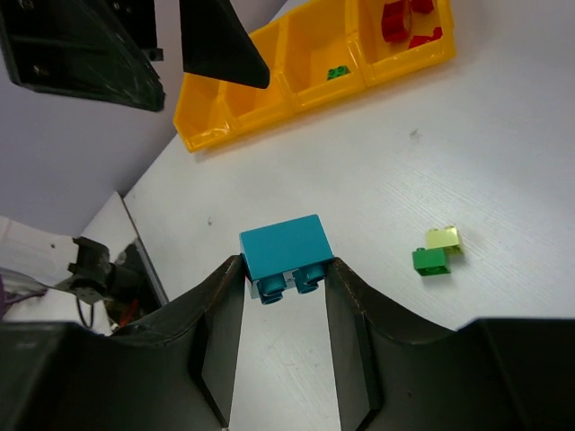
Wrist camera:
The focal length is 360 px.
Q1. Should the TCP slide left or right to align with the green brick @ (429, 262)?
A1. right

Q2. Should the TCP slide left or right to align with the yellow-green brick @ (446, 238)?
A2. right

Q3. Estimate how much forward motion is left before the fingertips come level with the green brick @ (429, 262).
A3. roughly 117 millimetres

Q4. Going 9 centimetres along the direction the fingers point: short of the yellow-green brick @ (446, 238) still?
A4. yes

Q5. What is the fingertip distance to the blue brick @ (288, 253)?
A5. roughly 18 millimetres

